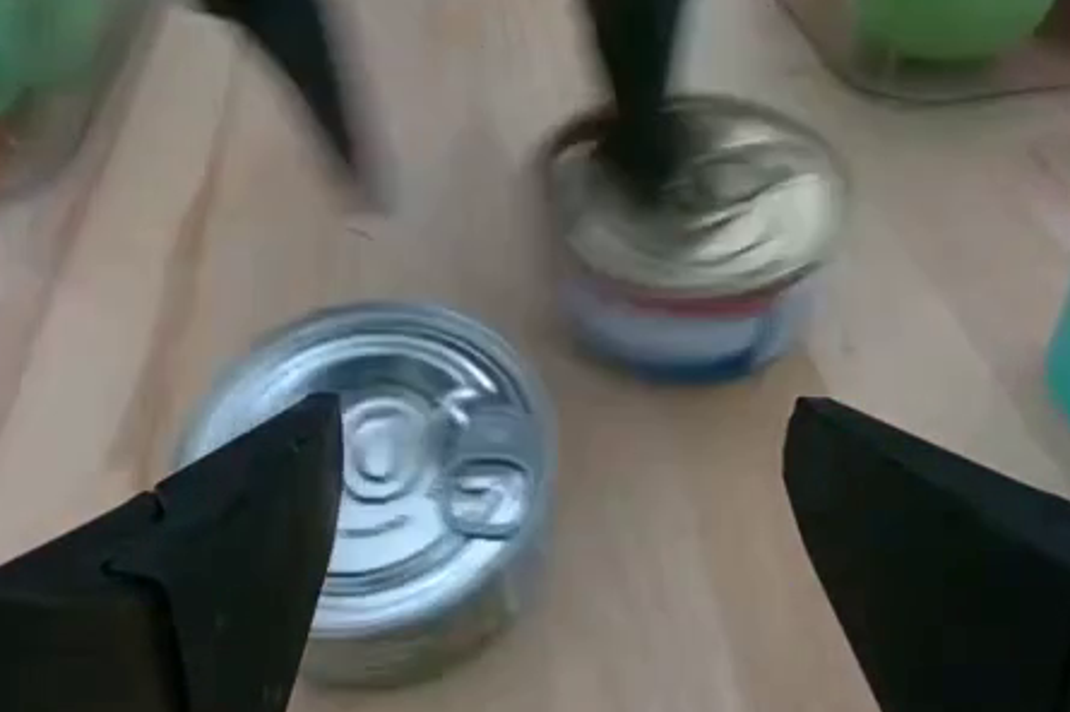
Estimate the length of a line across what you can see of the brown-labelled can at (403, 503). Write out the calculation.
Physical size ≈ 8.7 cm
Edges: (299, 321), (482, 641)
Size in the image = √((482 - 299)² + (641 - 321)²) = 369 px
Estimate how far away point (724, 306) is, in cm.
19.6
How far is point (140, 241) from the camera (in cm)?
27.9
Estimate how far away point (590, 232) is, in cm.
20.8
